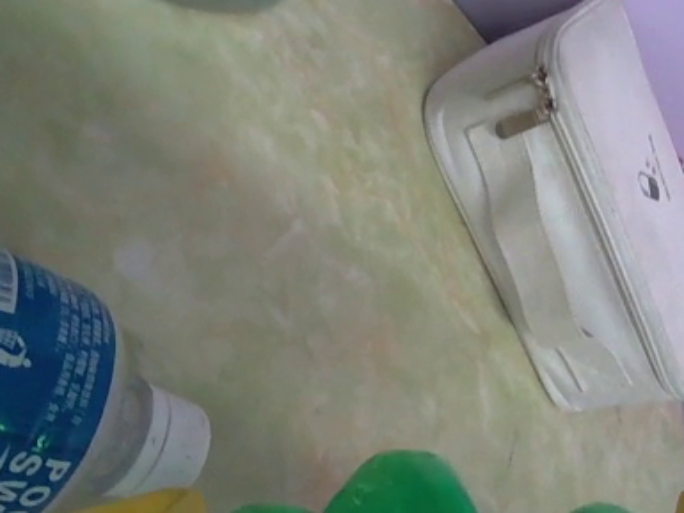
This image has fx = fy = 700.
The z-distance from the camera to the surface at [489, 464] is 39.2 centimetres.
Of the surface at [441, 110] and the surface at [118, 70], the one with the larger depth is the surface at [441, 110].
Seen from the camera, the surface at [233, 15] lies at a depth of 32.1 centimetres.
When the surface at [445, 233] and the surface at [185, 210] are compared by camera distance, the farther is the surface at [445, 233].
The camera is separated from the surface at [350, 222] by 35.0 centimetres.
